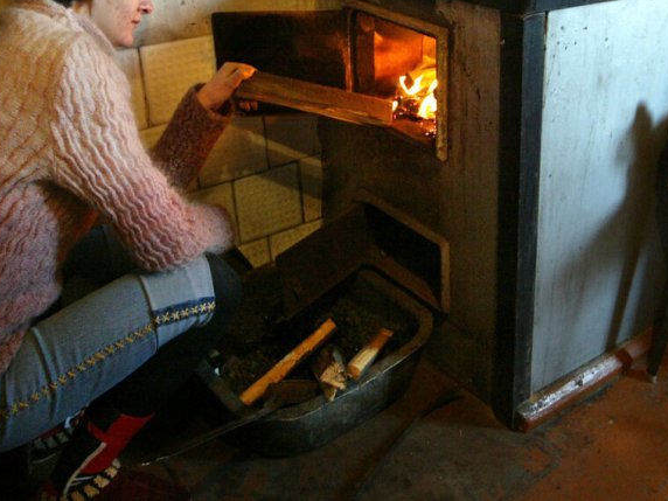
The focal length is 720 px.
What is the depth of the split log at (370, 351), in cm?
179.1
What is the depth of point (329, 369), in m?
1.765
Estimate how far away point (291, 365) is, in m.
1.820
